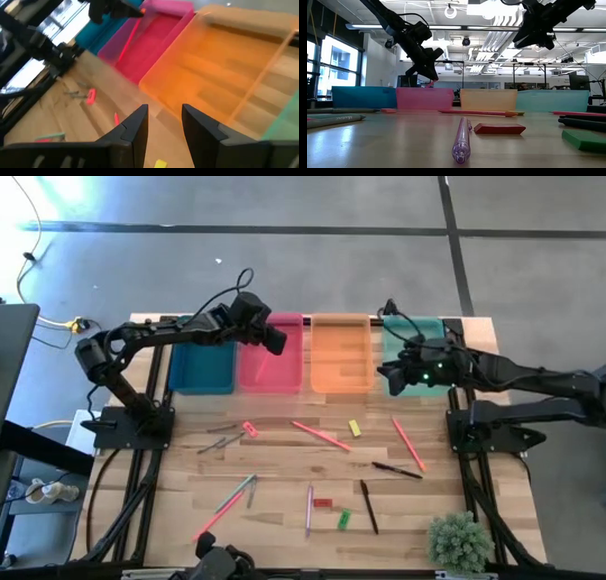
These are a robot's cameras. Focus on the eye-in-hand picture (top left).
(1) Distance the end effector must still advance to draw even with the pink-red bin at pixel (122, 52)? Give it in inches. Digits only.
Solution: 16.2
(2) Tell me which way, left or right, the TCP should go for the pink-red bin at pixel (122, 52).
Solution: left
